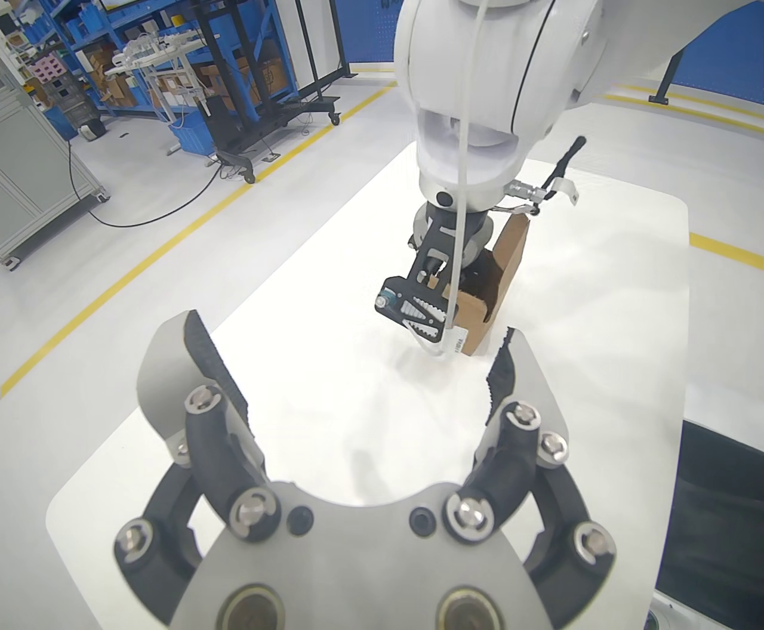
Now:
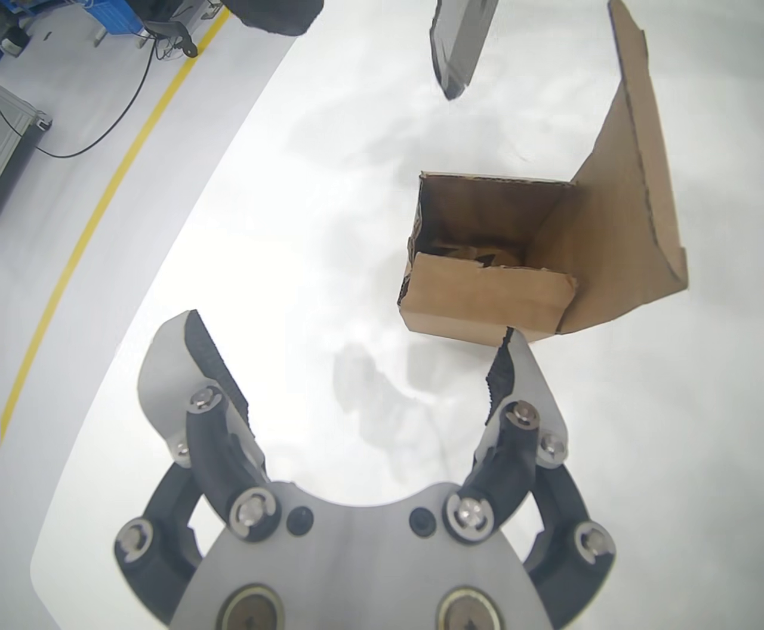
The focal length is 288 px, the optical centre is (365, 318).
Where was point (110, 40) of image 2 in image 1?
[181, 154]
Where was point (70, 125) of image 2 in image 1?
[126, 204]
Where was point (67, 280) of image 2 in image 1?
[77, 323]
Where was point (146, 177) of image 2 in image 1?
[187, 256]
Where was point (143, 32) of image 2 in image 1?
[213, 156]
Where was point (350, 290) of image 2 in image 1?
hidden
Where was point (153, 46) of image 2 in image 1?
[219, 168]
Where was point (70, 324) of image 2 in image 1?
[64, 364]
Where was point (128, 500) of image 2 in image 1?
hidden
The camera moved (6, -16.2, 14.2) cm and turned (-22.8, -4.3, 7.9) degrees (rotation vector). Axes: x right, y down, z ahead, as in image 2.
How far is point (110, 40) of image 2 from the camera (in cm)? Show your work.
Same point in image 1: (181, 154)
Lens distortion: too large to triangulate
Depth ~ 180.6 cm
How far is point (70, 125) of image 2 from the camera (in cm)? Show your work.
Same point in image 1: (126, 204)
Lens distortion: too large to triangulate
Depth ~ 170.4 cm
